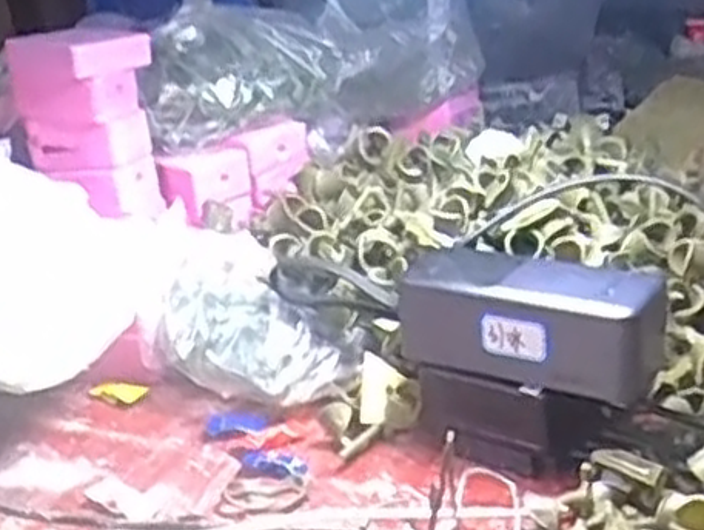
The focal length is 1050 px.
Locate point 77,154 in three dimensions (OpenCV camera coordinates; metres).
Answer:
(-0.180, -0.072, 0.696)

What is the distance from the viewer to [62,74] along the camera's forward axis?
2.188ft

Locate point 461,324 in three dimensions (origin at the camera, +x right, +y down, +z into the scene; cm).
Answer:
(5.6, 3.0, 53.2)

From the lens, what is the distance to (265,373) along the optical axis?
1.972ft

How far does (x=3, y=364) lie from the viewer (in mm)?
577

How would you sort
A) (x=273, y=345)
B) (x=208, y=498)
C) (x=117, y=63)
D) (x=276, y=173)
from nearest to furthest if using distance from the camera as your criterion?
1. (x=208, y=498)
2. (x=273, y=345)
3. (x=117, y=63)
4. (x=276, y=173)

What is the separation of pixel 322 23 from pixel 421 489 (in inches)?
16.98

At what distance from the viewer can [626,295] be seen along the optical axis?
0.50m

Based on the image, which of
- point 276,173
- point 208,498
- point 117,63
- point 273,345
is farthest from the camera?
point 276,173

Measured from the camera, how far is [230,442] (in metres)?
0.59

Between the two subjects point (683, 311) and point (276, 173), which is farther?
point (276, 173)

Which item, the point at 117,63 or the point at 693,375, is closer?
the point at 693,375

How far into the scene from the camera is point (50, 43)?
66.5 centimetres

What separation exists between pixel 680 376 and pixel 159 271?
12.34 inches

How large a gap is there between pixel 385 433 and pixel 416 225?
133 mm

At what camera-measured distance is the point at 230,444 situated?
0.59 m

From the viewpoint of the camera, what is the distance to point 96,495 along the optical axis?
0.56 metres

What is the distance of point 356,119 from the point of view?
89.7cm

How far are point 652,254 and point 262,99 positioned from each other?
11.61 inches

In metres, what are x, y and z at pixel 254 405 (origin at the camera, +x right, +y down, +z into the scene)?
(-0.057, 0.083, 0.613)

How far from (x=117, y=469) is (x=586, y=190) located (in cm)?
31.7

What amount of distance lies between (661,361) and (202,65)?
37.6cm
